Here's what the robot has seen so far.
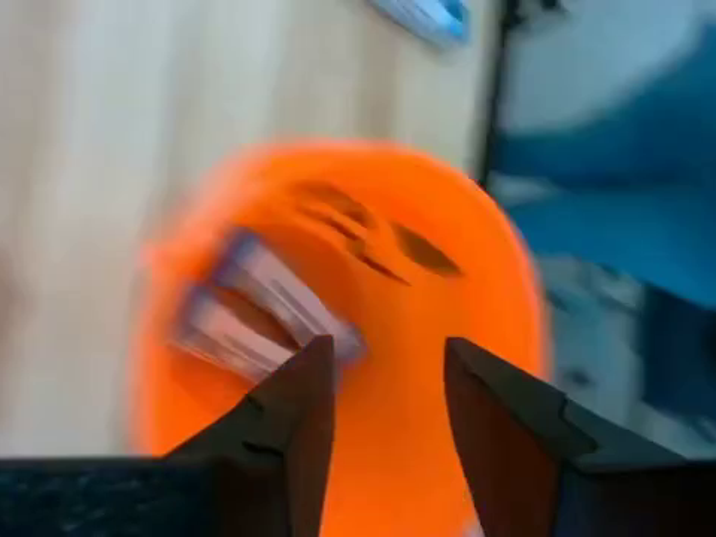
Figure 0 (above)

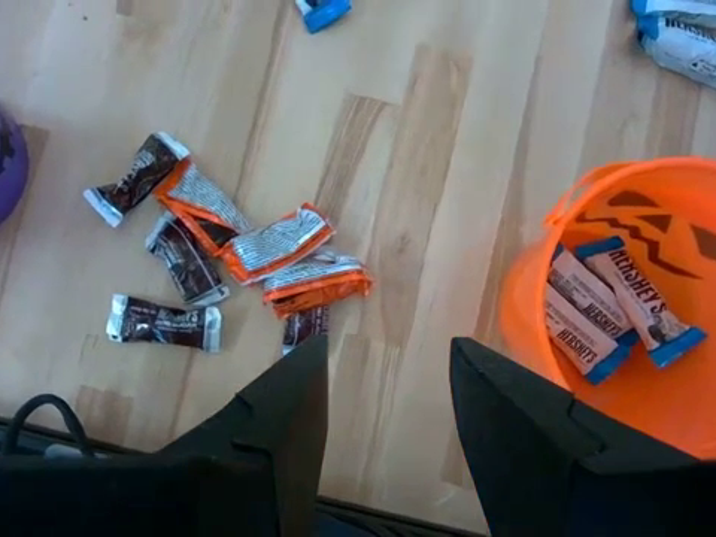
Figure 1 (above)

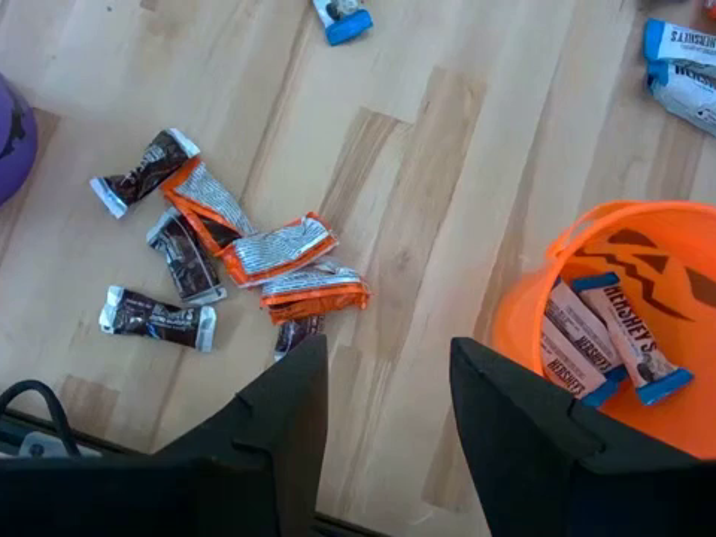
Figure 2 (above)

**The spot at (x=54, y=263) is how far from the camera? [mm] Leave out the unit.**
331

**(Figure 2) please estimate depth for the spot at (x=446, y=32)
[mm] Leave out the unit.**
363

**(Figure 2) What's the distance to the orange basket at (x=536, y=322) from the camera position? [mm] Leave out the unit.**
231

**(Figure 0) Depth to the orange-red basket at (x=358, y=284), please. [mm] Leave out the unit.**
257

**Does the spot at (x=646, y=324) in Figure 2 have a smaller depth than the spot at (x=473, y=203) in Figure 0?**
Nope.

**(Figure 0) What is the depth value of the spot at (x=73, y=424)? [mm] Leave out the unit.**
214

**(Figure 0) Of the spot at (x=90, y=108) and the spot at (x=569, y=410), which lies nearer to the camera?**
spot at (x=569, y=410)

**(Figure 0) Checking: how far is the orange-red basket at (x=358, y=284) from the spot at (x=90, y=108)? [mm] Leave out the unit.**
151

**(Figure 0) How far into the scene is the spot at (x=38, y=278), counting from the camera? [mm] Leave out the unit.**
204

